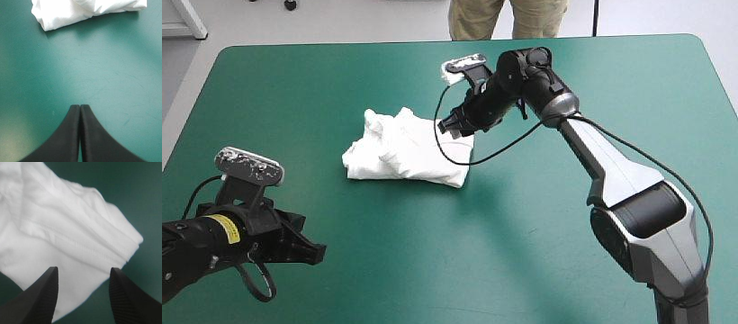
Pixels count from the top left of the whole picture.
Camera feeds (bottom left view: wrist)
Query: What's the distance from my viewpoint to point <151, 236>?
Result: about 196 mm
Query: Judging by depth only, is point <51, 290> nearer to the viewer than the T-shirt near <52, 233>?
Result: yes
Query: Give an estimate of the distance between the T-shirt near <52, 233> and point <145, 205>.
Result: about 121 mm
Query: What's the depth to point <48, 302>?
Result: about 95 mm
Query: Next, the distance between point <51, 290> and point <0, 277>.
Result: about 170 mm
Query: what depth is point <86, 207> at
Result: about 210 mm
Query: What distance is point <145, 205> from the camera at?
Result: about 199 mm
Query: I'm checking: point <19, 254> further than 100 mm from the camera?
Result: yes
